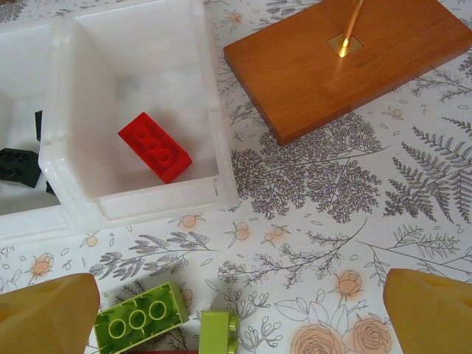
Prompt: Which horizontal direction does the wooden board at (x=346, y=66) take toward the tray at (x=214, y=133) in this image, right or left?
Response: Left.

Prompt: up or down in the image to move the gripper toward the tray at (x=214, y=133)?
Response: Up.

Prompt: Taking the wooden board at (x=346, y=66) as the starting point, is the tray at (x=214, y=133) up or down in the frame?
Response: Down.

